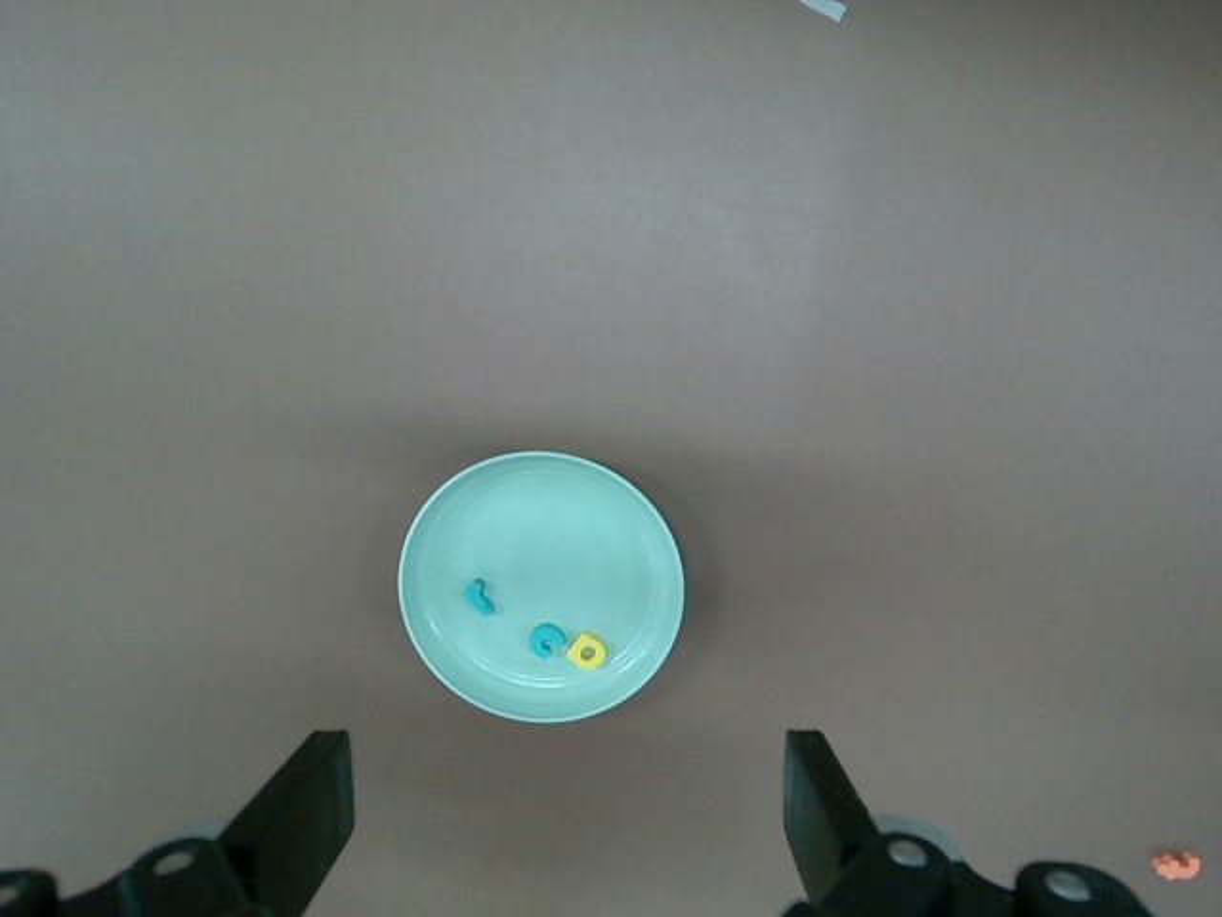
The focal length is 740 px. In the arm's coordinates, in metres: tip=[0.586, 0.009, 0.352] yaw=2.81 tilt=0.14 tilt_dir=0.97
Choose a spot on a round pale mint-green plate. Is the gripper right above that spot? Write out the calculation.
Round pale mint-green plate: pixel (569, 549)
Going straight down, the gripper lands at: (620, 441)
Error right in the picture ~ -0.037 m
Error up in the picture ~ -0.076 m
Picture right, in the arm's axes = (cos(yaw), sin(yaw)) = (cos(2.81), sin(2.81)) = (-0.946, 0.326)
Picture up, in the arm's axes = (-sin(yaw), cos(yaw)) = (-0.326, -0.946)
Move = error right * picture right + error up * picture up = -0.037 * (-0.946, 0.326) + (-0.076) * (-0.326, -0.946) = (0.060, 0.060) m
Goal = tip + move = (0.586, 0.009) + (0.060, 0.060) = (0.646, 0.069) m
Length of the move = sqrt(0.060**2 + 0.060**2) = 0.085 m
Lined up (within 0.02 m)? 0.085 >= 0.02, so no
